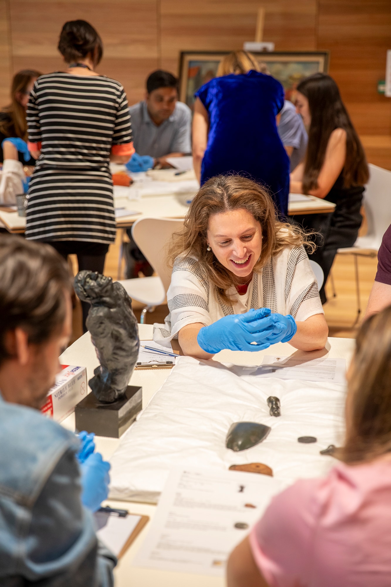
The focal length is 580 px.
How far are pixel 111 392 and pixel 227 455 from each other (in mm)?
293

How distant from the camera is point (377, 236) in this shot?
138 inches

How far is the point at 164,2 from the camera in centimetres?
582

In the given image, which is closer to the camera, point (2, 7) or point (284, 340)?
point (284, 340)

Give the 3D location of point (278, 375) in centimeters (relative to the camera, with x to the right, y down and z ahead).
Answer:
(21, 21, 147)

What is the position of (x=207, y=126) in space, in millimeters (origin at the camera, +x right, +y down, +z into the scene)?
(60, -816, 2848)

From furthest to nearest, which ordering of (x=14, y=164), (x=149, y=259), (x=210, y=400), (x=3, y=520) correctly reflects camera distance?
(x=14, y=164) → (x=149, y=259) → (x=210, y=400) → (x=3, y=520)

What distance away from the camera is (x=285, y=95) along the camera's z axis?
5.68 metres

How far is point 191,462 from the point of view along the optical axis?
1078 millimetres

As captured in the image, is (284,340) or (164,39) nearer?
(284,340)

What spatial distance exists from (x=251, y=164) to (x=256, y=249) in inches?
37.9

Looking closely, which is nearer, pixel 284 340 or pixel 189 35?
pixel 284 340

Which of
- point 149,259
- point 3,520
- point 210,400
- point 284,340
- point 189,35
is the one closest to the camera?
point 3,520

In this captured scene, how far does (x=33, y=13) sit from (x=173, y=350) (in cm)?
536

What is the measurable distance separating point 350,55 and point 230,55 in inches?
141

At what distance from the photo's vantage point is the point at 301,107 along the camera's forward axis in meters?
3.19

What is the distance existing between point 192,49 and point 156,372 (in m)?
5.09

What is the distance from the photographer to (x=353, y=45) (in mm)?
5742

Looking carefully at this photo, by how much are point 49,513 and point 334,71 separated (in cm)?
596

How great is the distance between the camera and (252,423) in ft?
3.89

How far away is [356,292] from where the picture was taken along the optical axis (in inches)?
159

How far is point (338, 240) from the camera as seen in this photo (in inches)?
129

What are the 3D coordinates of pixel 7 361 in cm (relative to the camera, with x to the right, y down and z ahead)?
(-23, 8, 72)
